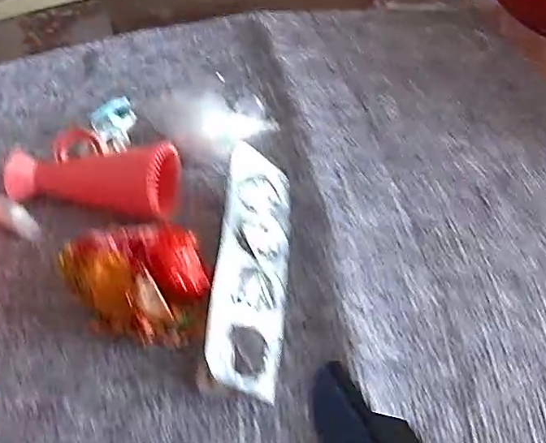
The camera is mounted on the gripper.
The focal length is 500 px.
**Question:** Distance from camera: which is greater, the surface at (x=101, y=415) or the surface at (x=54, y=129)?
**Answer:** surface at (x=54, y=129)

**Question:** Distance from camera: which is greater, the surface at (x=125, y=219) or the surface at (x=59, y=34)?
**Answer:** surface at (x=59, y=34)

**Question:** Distance from camera: which is greater, the surface at (x=356, y=268) or the surface at (x=527, y=197)?
**Answer:** surface at (x=527, y=197)

**Question:** Please report the distance between the lens and the surface at (x=317, y=351). In cm, please. Digits only.
**Answer:** 19.3

